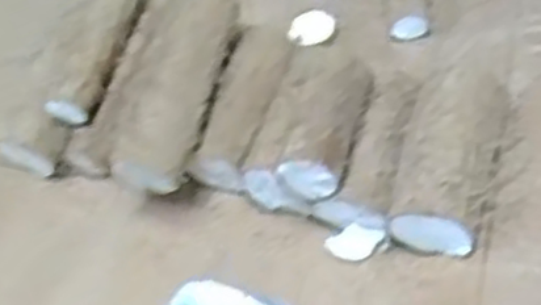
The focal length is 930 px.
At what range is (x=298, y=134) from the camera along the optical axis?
0.541 m

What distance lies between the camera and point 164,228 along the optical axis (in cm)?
59.3

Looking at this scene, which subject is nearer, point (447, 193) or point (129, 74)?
point (447, 193)

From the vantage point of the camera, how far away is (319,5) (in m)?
0.697

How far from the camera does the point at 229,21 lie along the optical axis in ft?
1.988

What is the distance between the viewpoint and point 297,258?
0.568m

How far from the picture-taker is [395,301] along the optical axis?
538 mm

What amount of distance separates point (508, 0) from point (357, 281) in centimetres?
23.7

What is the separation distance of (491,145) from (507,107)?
0.035 m

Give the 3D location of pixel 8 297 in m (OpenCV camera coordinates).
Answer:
(-0.161, 0.089, 0.585)

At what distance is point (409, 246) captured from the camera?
1.799 feet

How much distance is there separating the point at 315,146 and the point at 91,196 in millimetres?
171

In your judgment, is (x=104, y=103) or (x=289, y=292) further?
(x=104, y=103)

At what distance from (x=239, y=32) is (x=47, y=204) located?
17.1cm

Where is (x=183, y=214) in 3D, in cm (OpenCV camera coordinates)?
(-5.6, 4.0, 59.9)

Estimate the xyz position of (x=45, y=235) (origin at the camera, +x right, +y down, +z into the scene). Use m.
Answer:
(-0.145, 0.054, 0.608)

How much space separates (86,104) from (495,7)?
11.47 inches

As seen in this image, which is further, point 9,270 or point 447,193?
point 9,270

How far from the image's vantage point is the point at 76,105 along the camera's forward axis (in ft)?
1.938

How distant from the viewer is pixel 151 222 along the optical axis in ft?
1.955

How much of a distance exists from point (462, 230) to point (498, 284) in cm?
3.6
